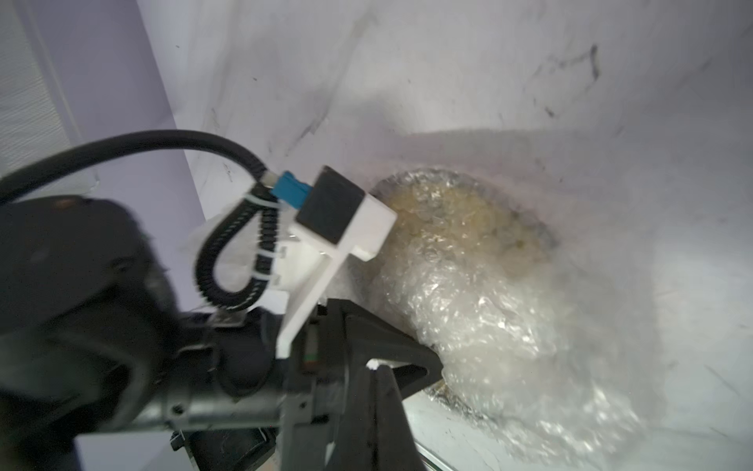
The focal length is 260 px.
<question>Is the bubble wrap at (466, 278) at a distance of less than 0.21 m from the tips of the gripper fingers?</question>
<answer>Yes.</answer>
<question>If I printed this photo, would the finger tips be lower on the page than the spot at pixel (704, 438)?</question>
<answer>No.</answer>
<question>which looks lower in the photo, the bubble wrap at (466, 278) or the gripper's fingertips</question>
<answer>The gripper's fingertips.</answer>
